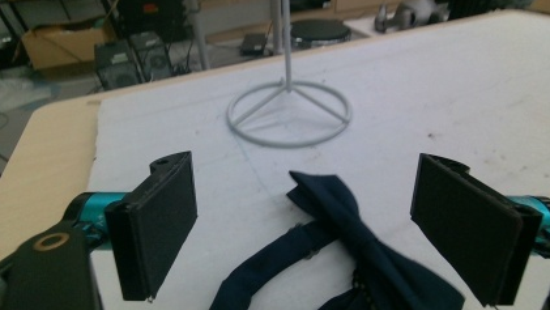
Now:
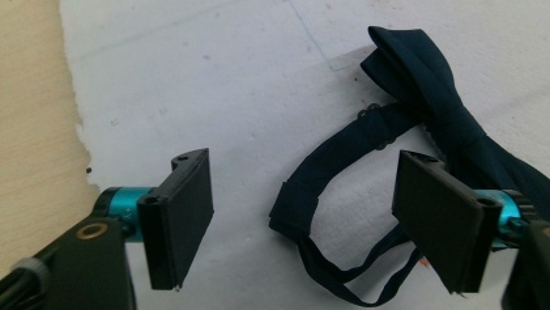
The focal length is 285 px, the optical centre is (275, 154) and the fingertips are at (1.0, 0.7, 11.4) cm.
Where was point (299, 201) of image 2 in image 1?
[234, 300]
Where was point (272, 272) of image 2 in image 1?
out of view
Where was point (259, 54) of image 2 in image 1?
[222, 194]
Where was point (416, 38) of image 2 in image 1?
[330, 179]
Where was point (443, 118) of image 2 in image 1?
[345, 228]
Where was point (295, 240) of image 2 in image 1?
out of view
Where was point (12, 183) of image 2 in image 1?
out of view
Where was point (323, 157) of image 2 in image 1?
[258, 263]
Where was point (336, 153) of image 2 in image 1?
[268, 260]
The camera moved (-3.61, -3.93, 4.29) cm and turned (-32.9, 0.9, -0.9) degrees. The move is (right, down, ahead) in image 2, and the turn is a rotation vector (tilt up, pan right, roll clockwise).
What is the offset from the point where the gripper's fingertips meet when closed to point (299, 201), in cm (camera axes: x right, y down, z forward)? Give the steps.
Match in image 1: (234, 300)
Lens distortion: small
Without the rotation = (234, 300) rotated by (32.9, -0.9, 0.9) degrees = (233, 125)
Disparity in y = 125 - 201 = -76 px
Pixels from centre = 125 - 154 = -29 px
Depth = (focal length * move down - pixels from centre * move ahead) / disparity = (285 * (-3.93) - (-29) * 4.29) / (-76) = (-1120.05 - (-124.41)) / (-76) = -995.64 / (-76) = 13.1 cm
Right of the camera = (x - centre x) * depth / focal length = (299 - 275) * 13.1 / 285 = 1.1 cm
Down from the camera = (y - centre y) * depth / focal length = (201 - 154) * 13.1 / 285 = 2.2 cm
From the fingertips = (right, down, depth) - fingertips = (1.1, 2.2, 13.1) - (1.0, 0.7, 11.4) = (0.1, 1.5, 1.7) cm
Between the fingers? no
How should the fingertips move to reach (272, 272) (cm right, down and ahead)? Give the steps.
Match in image 1: out of view, so can't triangulate
Depth by eye: about 13.0 cm
Right of the camera = (x - centre x) * depth / focal length = (272 - 275) * 13.0 / 285 = -0.1 cm
Down from the camera = (y - centre y) * depth / focal length = (272 - 154) * 13.0 / 285 = 5.4 cm
From the fingertips = (right, down, depth) - fingertips = (-0.1, 5.4, 13.0) - (1.0, 0.7, 11.4) = (-1.1, 4.7, 1.6) cm
Between the fingers? no
